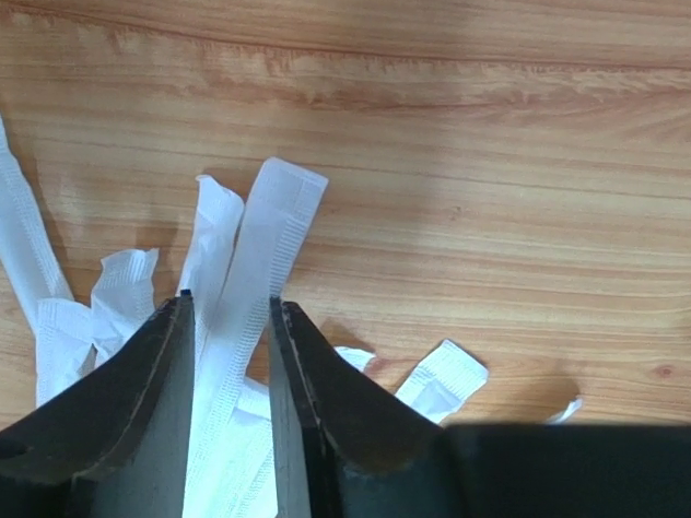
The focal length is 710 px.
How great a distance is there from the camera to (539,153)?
152 millimetres

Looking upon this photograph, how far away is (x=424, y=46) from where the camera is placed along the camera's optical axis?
139mm

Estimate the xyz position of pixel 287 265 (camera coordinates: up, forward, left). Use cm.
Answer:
(-0.1, 15.8, 1.4)

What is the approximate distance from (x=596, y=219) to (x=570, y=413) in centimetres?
5.3

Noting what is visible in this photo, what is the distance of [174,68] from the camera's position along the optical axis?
0.447 feet

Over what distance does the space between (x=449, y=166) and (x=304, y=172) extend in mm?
30

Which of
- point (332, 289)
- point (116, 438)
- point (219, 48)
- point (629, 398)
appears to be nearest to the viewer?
point (116, 438)

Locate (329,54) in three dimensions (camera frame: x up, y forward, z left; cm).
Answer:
(4.0, 13.8, 0.3)

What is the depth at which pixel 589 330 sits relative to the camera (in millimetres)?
174

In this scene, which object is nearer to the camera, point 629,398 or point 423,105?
point 423,105

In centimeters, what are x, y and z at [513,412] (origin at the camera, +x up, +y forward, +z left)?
(-3.8, 18.5, -4.0)

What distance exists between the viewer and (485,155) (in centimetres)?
15.1

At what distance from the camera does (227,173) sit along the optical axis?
148mm

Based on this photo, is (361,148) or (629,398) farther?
(629,398)

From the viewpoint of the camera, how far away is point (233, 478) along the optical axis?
179 mm

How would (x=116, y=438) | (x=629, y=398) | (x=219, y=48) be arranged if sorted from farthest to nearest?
1. (x=629, y=398)
2. (x=219, y=48)
3. (x=116, y=438)

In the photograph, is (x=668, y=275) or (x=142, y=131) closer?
(x=142, y=131)

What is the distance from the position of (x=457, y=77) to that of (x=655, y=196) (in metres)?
0.05

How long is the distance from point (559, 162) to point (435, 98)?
3.0 cm

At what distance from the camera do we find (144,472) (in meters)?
0.07

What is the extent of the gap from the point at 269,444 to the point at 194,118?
8.4 centimetres

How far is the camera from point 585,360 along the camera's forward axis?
0.18 metres

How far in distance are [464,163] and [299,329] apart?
0.05 m
